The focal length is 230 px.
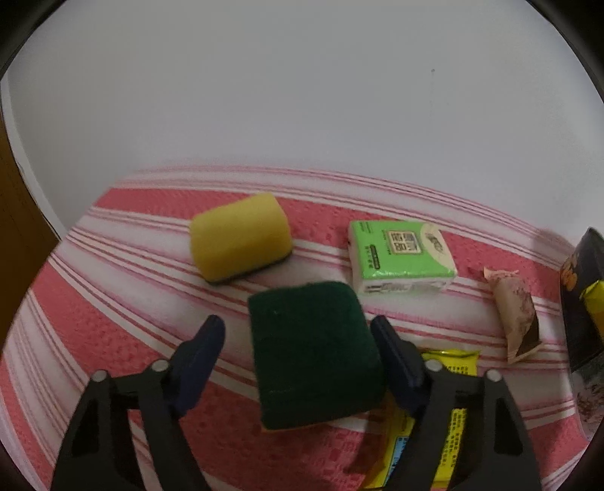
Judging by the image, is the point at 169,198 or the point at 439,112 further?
the point at 169,198

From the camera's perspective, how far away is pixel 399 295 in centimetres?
14.0

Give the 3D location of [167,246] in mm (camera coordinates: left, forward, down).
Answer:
(111, 178, -7)

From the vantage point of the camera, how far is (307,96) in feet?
0.659

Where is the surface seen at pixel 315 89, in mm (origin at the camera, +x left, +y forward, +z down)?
(-18, 194, -167)

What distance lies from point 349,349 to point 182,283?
124mm

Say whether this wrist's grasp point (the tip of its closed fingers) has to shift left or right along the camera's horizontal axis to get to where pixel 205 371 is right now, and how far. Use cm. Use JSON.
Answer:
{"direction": "left", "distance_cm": 3.7}

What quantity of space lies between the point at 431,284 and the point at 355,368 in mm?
81

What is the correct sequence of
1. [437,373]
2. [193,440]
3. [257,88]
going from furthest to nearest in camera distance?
[257,88]
[193,440]
[437,373]

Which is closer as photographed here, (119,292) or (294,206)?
(119,292)

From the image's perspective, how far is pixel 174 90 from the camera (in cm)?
21.8

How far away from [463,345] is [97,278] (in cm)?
29.6

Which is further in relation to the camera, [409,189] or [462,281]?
[409,189]

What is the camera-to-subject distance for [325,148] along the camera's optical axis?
0.242 m

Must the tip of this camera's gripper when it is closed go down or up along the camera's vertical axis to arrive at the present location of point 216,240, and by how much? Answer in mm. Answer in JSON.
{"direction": "up", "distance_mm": 44}

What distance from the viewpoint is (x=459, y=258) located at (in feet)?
0.516

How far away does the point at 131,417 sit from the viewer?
86mm

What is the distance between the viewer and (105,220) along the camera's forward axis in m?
0.216

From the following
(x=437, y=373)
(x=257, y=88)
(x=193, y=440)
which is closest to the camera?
(x=437, y=373)

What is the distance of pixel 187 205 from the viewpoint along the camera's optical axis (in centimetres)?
21.7

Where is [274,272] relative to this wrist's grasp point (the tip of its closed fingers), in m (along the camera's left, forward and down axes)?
(0.015, 0.027, -0.022)

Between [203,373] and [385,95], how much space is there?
0.843 feet

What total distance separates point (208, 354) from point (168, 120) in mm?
322

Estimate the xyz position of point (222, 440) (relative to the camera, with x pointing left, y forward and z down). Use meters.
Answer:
(0.038, 0.086, 0.095)

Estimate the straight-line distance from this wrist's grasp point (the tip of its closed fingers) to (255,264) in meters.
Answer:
0.043

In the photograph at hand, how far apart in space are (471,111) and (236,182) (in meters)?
0.266

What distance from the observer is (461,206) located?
0.205 m
